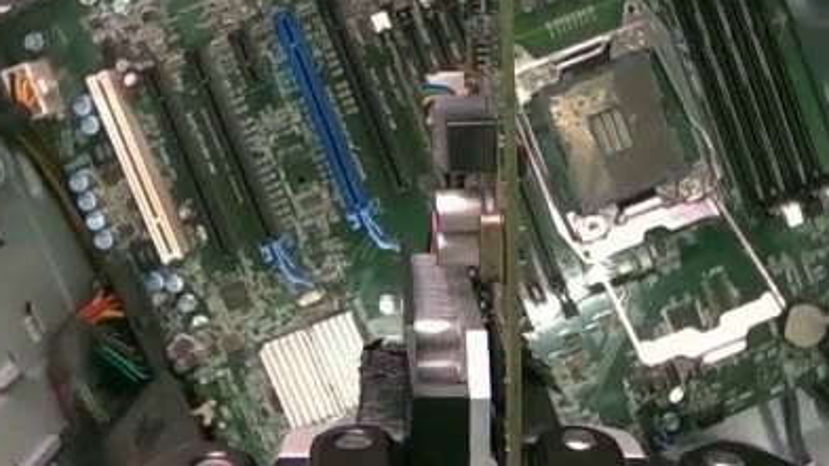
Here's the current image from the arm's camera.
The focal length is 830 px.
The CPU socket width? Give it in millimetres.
~77 mm
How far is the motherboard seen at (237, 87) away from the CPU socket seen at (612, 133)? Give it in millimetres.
~166 mm
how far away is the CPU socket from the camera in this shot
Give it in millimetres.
~365 mm
